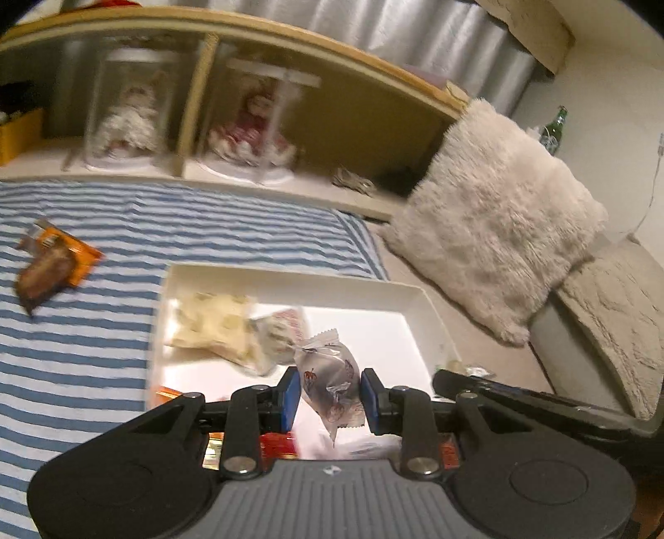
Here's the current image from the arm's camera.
Verify: the spot at (301, 71) has smaller depth from the camera than the spot at (393, 43). Return a boolean.
=> True
I need to know which is nearer the camera, the spot at (378, 227) or the spot at (296, 60).
=> The spot at (296, 60).
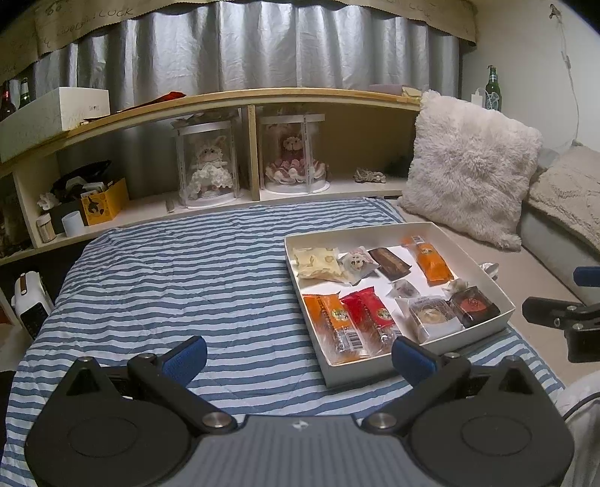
Verify: the spot at (385, 435) has smaller depth from the camera than the spot at (336, 226). Return a boolean.
=> True
I need to know which is nearer the camera, the spot at (316, 394) or the spot at (285, 115).
=> The spot at (316, 394).
